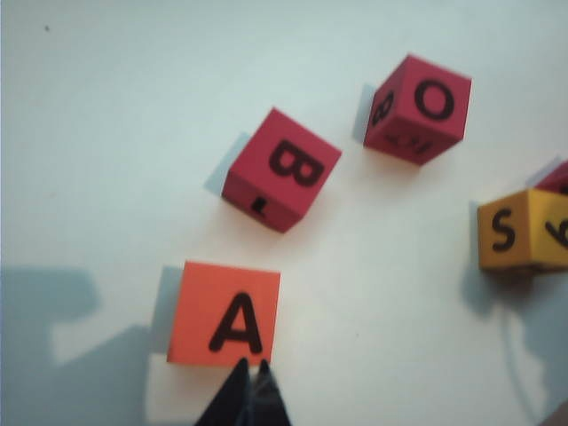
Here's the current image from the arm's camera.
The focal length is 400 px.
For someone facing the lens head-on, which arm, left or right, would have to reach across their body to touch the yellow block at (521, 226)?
right

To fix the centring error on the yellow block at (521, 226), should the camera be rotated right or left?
right

